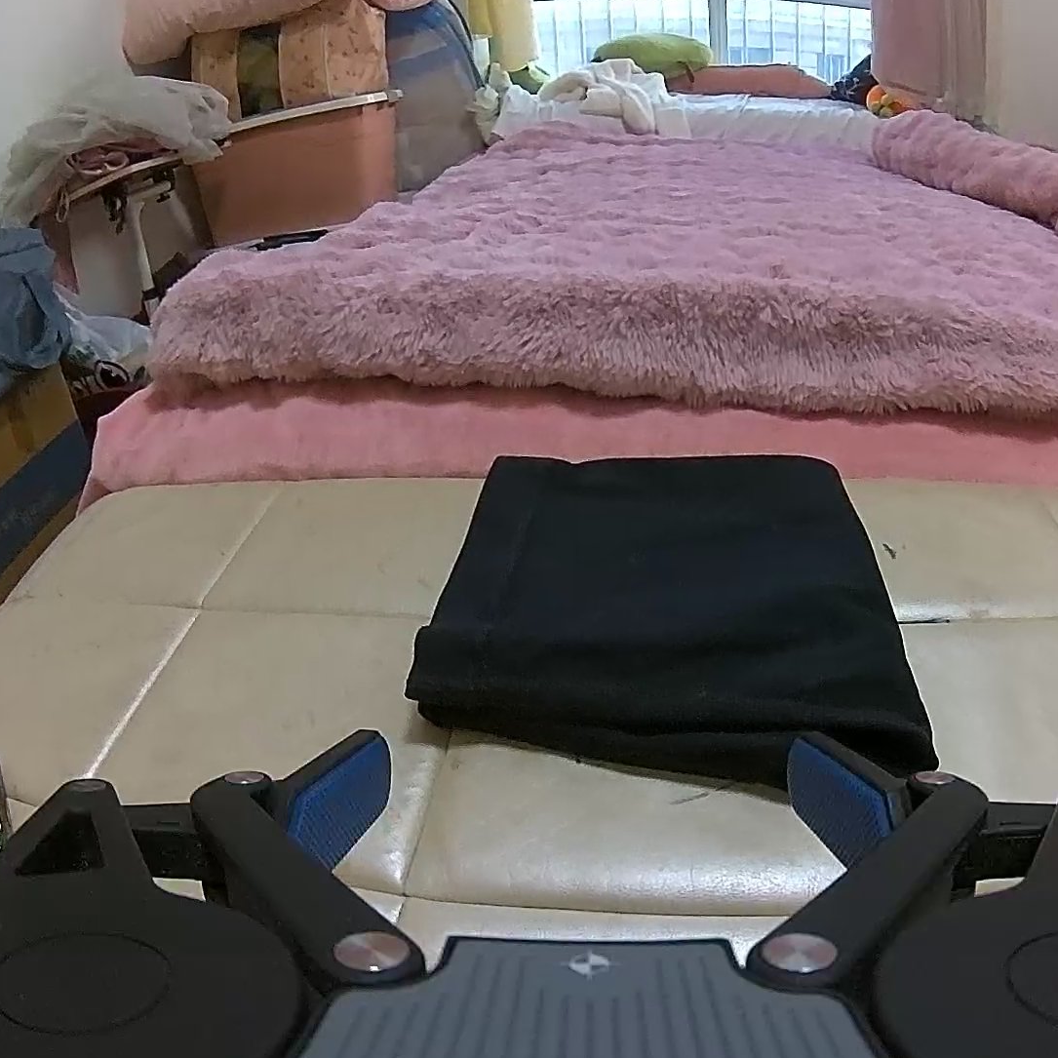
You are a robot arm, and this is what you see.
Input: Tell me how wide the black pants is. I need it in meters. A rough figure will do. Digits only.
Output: 0.23
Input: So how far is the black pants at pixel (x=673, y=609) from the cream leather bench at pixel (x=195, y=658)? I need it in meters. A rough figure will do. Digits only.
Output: 0.28
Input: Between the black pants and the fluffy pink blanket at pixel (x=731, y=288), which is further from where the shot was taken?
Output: fluffy pink blanket
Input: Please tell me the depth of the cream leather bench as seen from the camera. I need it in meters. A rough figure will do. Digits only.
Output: 0.39
